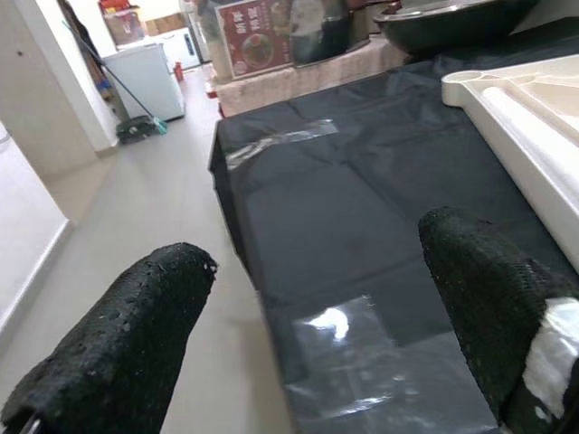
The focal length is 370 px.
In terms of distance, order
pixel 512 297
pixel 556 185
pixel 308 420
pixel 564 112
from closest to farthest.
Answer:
pixel 512 297, pixel 308 420, pixel 556 185, pixel 564 112

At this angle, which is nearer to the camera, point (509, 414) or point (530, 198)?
point (509, 414)

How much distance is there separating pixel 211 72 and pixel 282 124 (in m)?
0.61

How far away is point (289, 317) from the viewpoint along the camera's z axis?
0.25 m

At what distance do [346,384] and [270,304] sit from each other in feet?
0.28

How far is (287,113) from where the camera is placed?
24.51 inches

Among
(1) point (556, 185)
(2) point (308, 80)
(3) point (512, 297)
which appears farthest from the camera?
(2) point (308, 80)

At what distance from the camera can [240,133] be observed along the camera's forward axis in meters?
0.59

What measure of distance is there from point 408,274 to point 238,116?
514mm

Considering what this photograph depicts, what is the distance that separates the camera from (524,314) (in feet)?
0.20

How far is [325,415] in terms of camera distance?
19.3 cm

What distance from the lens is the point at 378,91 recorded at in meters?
0.61

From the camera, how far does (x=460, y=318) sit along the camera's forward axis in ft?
0.27

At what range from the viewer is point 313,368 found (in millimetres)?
217

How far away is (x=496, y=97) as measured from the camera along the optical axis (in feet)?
1.34

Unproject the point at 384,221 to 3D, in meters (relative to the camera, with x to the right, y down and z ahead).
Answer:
(0.079, 0.002, 0.316)

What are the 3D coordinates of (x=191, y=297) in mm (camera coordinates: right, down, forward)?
(-25, 19, 92)

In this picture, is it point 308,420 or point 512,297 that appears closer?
point 512,297

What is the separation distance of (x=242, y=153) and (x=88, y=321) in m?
0.47

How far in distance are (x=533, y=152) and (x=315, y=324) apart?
23.1 cm

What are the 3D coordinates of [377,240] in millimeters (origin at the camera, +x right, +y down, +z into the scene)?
(69, 17, 298)

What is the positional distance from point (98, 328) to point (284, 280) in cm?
22.5

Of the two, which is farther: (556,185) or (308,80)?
(308,80)
